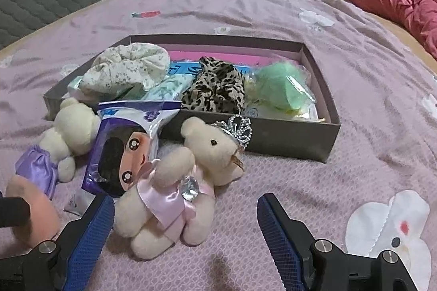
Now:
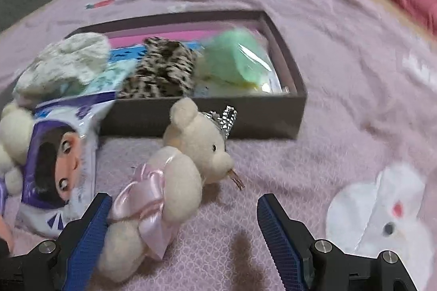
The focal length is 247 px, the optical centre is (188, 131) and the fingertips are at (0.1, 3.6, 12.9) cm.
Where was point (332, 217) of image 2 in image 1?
[351, 228]
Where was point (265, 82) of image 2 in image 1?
[306, 111]
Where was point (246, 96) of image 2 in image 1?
[287, 120]
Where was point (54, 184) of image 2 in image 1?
[118, 176]
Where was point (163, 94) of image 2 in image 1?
[220, 110]
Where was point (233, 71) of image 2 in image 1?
[282, 99]
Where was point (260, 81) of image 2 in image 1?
[302, 109]
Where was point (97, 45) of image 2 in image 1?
[159, 57]
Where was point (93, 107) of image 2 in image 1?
[160, 113]
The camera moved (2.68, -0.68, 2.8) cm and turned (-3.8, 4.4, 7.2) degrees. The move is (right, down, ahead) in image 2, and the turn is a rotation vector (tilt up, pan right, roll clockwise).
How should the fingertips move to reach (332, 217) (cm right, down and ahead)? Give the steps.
Match in image 1: (351, 228)
Lens distortion: too large to triangulate
Depth ≈ 12.6 cm
Right of the camera ≈ 8.9 cm
Down from the camera ≈ 5.3 cm
Offset = (right, down, depth) - fingertips = (8.9, 5.3, 12.6) - (0.1, 3.6, 12.9) = (8.8, 1.7, -0.3) cm
Would closing now pinch that exact spot? no
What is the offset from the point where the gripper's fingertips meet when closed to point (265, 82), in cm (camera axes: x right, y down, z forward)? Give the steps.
Match in image 1: (306, 111)
Lens distortion: too large to triangulate
Depth ≈ 18.7 cm
Right of the camera ≈ 6.2 cm
Down from the camera ≈ -3.9 cm
Offset = (right, down, depth) - fingertips = (6.2, -3.9, 18.7) - (0.1, 3.6, 12.9) = (6.1, -7.5, 5.8) cm
Would closing now pinch that exact spot? no
